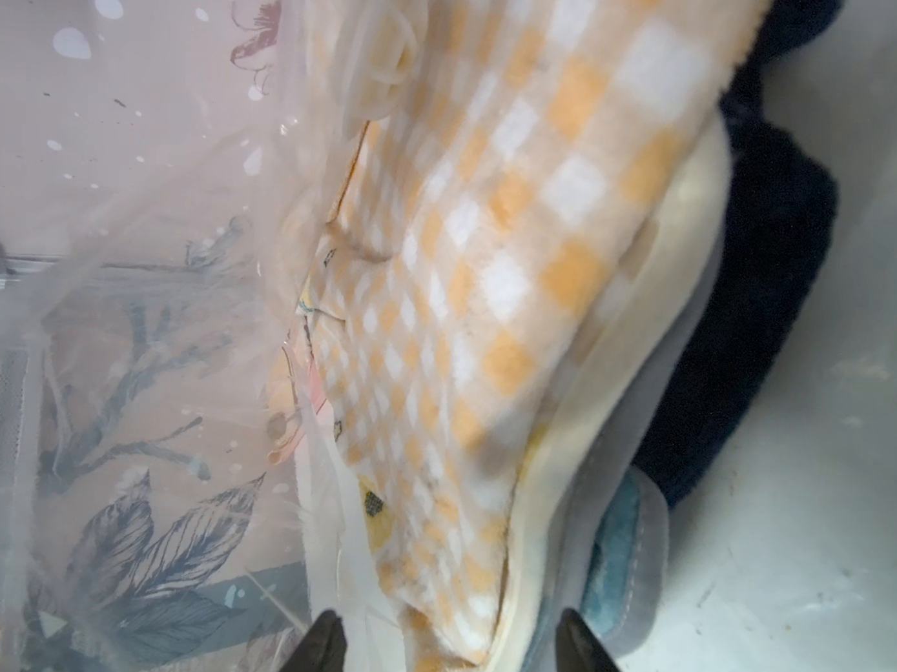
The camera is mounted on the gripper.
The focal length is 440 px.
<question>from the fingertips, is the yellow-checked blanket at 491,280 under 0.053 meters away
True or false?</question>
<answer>false</answer>
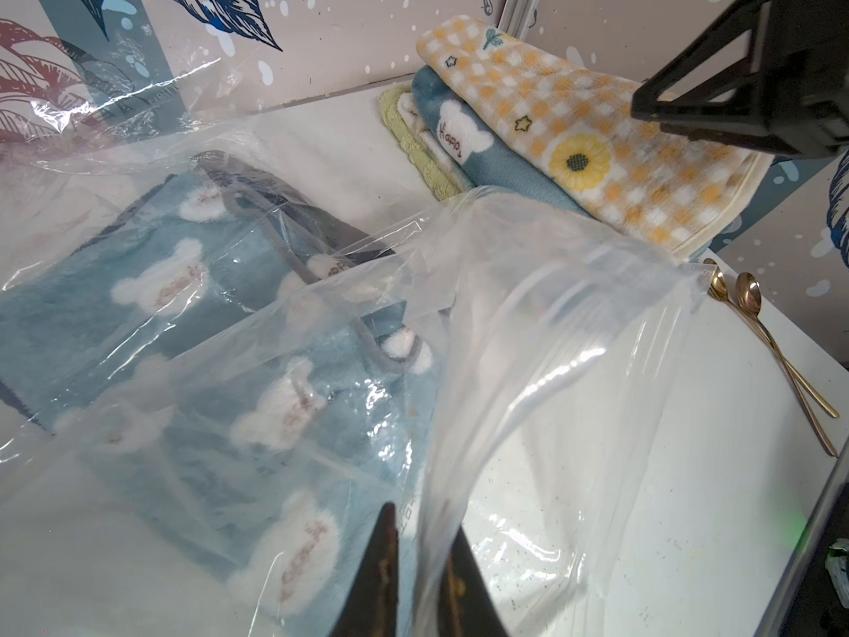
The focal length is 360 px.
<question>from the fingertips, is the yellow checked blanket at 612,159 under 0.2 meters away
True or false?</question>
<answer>false</answer>
